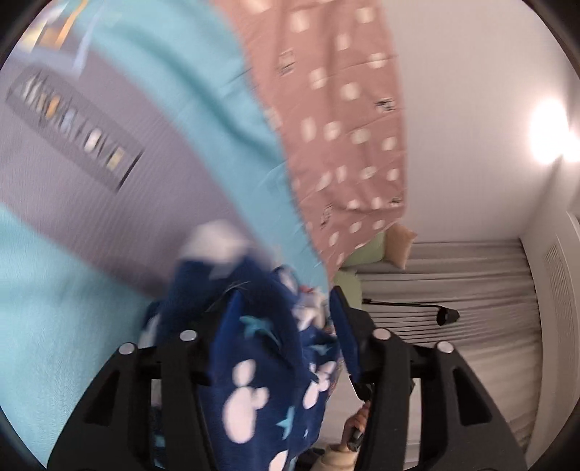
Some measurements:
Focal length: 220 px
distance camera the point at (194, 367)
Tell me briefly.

Depth: 2.5 inches.

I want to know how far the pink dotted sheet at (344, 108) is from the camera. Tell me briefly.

Close to 25.6 inches.

